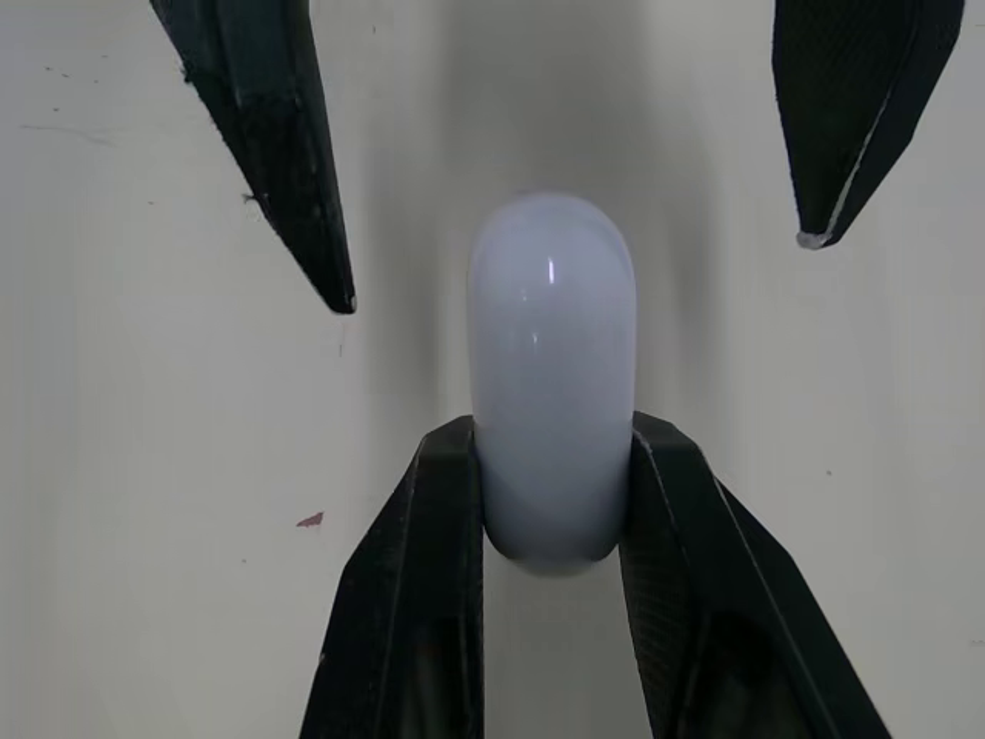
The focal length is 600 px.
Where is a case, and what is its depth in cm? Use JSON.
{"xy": [553, 387], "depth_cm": 6.9}
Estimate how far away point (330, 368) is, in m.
0.157
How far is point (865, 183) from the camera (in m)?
0.084
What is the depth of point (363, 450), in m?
0.156
